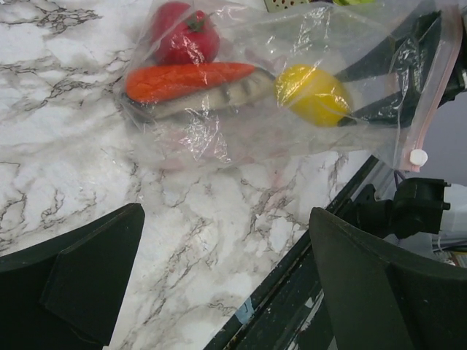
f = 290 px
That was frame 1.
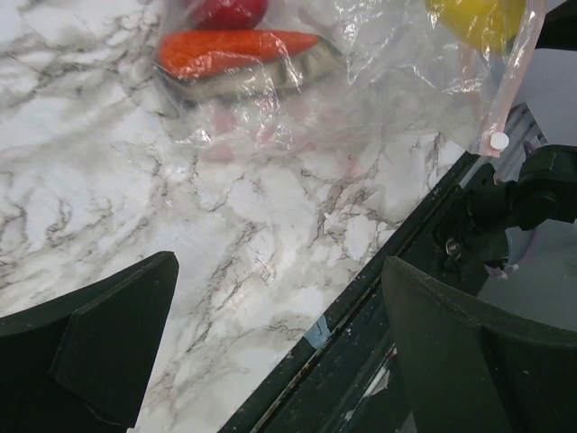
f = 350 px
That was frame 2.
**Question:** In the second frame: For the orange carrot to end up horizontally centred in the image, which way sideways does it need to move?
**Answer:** right

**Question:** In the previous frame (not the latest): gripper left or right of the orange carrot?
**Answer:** right

